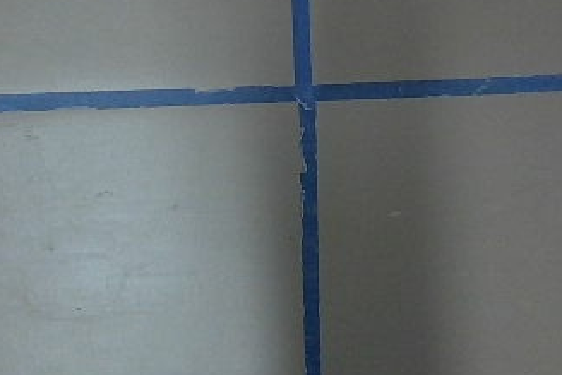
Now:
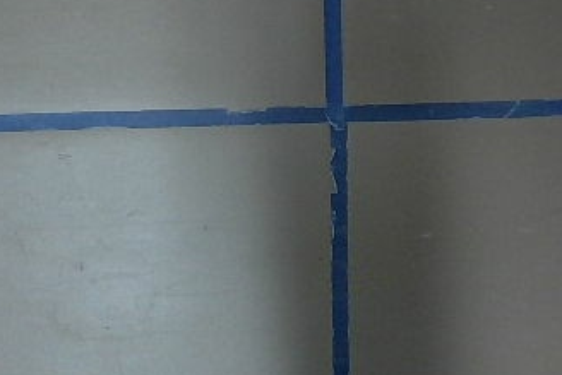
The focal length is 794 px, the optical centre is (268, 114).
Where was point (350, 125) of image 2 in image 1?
[318, 104]
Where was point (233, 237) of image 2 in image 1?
[204, 216]
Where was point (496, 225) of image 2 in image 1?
[466, 202]
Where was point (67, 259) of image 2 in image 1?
[37, 240]
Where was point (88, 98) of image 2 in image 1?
[55, 79]
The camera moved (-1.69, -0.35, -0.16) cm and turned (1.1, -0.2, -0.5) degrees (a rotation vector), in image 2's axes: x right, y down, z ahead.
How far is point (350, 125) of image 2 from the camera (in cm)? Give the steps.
In image 1: (318, 104)
Lens distortion: small
Without the rotation = (318, 104) rotated by (-1.1, 0.2, 0.5) degrees = (321, 120)
Disparity in x = 321 - 350 = -29 px
Pixels from centre = 321 - 268 = 53 px
Depth = (focal length * move right - pixels from centre * move ahead) / disparity = (794 * (-1.69) - 53 * (-0.16)) / (-29) = (-1341.86 - (-8.48)) / (-29) = -1333.38 / (-29) = 46.0 cm
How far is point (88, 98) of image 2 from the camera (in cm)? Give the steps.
In image 1: (55, 79)
Lens distortion: small
Without the rotation = (55, 79) rotated by (-1.1, 0.2, 0.5) degrees = (58, 92)
Disparity in x = 58 - 88 = -30 px
Pixels from centre = 58 - 268 = -210 px
Depth = (focal length * move right - pixels from centre * move ahead) / disparity = (794 * (-1.69) - (-210) * (-0.16)) / (-30) = (-1341.86 - 33.6) / (-30) = -1375.46 / (-30) = 45.8 cm
